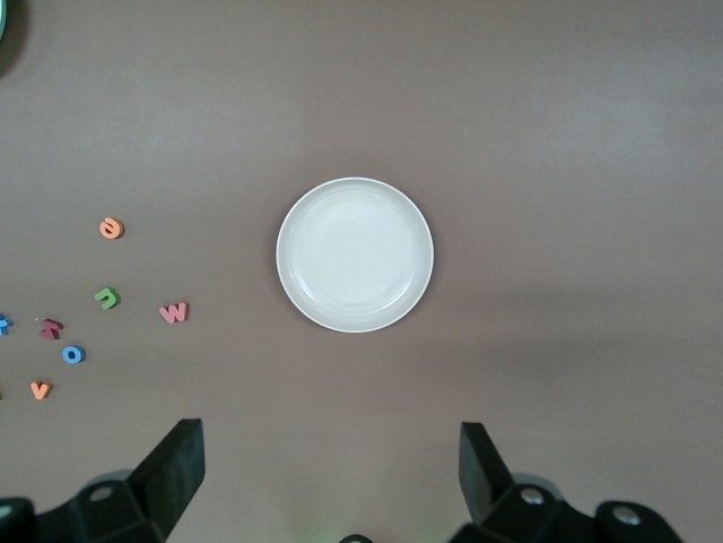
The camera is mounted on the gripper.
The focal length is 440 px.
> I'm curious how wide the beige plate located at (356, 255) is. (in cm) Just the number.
20.0
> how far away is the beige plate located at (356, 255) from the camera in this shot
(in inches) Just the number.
22.5
